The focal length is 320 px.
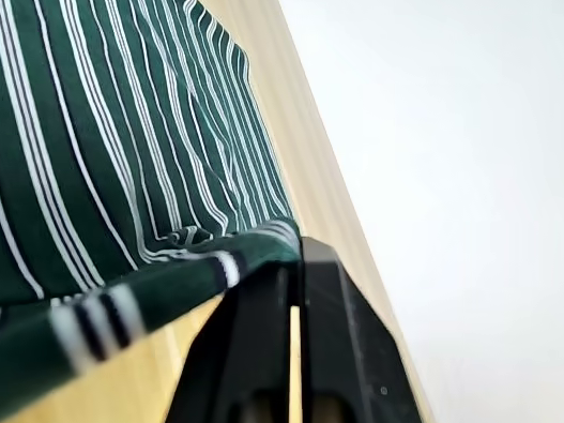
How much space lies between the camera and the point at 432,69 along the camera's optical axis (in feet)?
2.037

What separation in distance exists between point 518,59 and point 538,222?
0.915 ft

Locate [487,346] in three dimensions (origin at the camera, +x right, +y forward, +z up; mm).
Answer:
(391, 634, -258)

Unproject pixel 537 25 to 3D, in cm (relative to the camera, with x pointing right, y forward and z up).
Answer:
(41.7, 55.5, 30.5)

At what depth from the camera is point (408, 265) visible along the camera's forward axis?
683 mm

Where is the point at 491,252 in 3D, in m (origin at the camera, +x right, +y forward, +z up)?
(0.387, 0.622, -0.076)

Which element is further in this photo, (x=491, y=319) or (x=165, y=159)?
(x=491, y=319)

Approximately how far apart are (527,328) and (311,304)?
0.726 meters

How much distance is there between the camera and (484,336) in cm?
63.5

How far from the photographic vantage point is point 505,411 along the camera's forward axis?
0.629 meters

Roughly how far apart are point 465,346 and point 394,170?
37.0cm

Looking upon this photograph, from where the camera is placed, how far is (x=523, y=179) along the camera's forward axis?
23.21 inches

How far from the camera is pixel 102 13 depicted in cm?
21.0

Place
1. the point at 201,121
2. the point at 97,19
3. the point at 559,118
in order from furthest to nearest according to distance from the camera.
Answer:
the point at 559,118 > the point at 201,121 > the point at 97,19

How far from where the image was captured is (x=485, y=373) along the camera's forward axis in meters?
0.638

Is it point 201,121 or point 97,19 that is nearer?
point 97,19

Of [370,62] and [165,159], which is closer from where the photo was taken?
[165,159]

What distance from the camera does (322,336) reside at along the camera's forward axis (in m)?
0.060

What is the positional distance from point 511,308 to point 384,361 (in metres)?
0.704

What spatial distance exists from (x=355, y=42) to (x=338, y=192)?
0.298 metres

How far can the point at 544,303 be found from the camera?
597mm

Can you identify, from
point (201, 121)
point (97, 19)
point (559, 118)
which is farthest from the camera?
point (559, 118)

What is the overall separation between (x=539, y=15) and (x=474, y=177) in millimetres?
274
